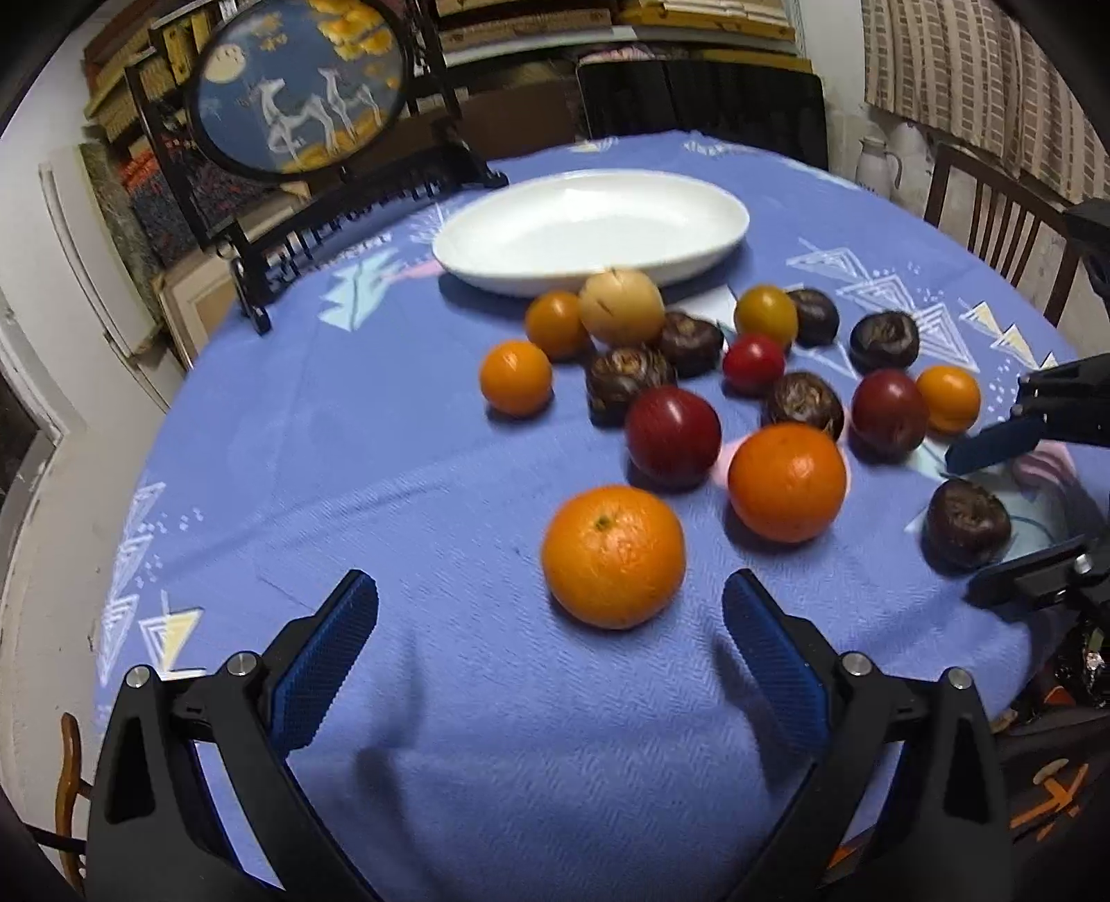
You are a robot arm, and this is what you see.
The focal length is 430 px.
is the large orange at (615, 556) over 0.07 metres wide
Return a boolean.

False

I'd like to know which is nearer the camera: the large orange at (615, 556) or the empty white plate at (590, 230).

The large orange

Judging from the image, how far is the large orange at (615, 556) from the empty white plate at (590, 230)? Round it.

Roughly 32 centimetres

